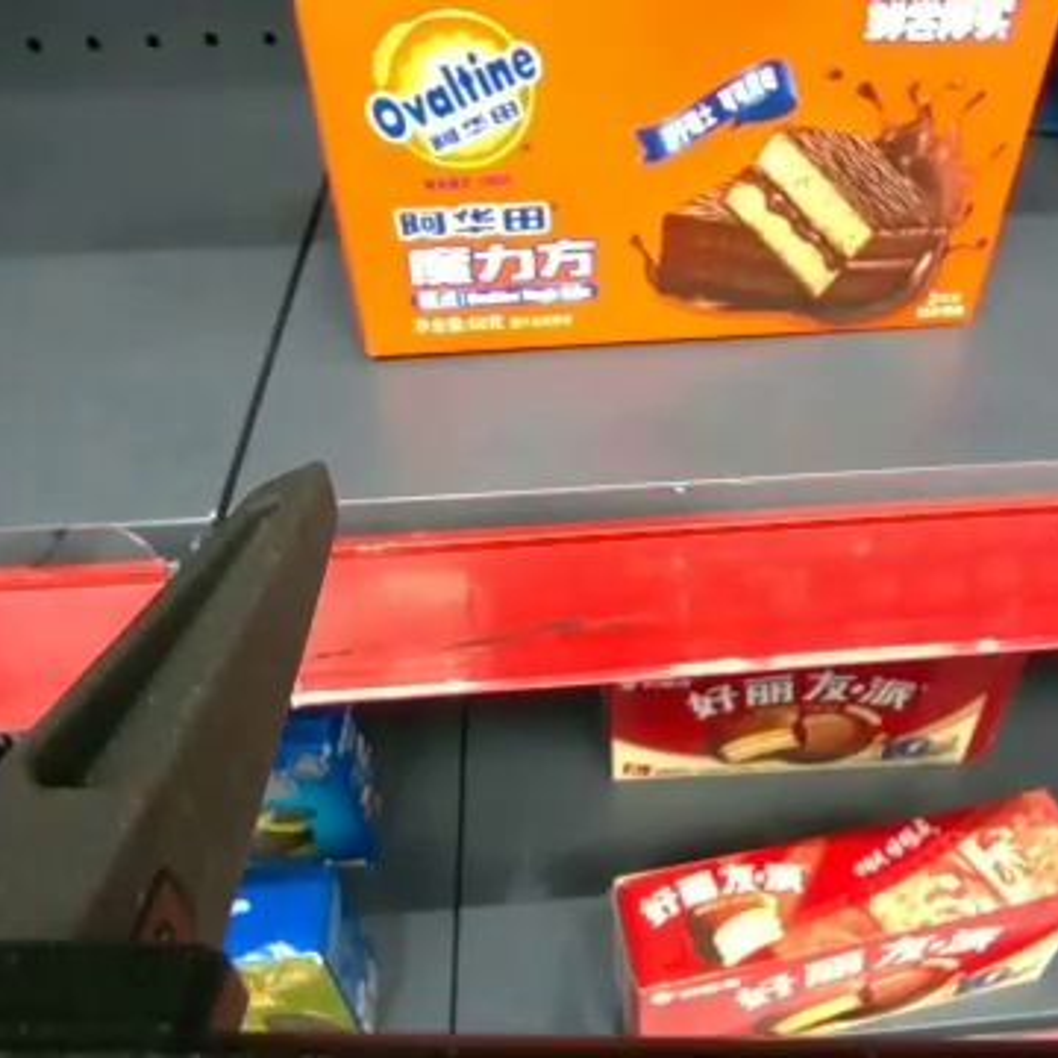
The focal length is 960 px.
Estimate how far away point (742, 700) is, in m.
0.606
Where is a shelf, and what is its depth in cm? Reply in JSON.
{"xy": [57, 351], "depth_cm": 28.0}
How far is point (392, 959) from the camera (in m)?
0.555
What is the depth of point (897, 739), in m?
0.639
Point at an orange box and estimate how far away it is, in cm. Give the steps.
Position in the image: (677, 163)
Endpoints: (330, 179), (1015, 179)
Span in the image = 1015 - 330 = 685 px
Actual span: about 18.5 cm
Distance = focal length * actual span / span in the image = 960 * 18.5 / 685 = 25.9 cm
